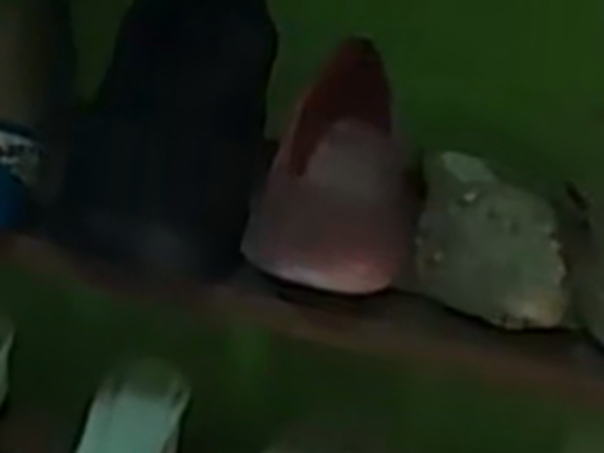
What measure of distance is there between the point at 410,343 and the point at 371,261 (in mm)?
46

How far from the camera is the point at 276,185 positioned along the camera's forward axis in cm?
88.5

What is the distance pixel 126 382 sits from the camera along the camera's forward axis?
41.00 inches

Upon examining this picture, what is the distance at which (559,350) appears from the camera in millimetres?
823

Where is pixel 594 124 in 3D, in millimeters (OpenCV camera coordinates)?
(175, -61, 1035)

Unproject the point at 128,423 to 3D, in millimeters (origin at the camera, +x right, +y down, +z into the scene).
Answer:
(-107, 123, 1013)

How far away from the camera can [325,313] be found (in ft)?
2.704

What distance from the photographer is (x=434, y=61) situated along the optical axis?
41.25 inches

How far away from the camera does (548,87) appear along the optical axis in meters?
1.039

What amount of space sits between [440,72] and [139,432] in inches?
11.48

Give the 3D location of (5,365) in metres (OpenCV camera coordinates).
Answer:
(-0.199, 0.093, 1.087)

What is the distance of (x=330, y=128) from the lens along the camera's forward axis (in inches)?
38.57

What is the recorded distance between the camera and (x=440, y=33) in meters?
1.045

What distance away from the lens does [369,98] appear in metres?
0.989

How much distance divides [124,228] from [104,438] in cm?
25.1

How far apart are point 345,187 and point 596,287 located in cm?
14.9
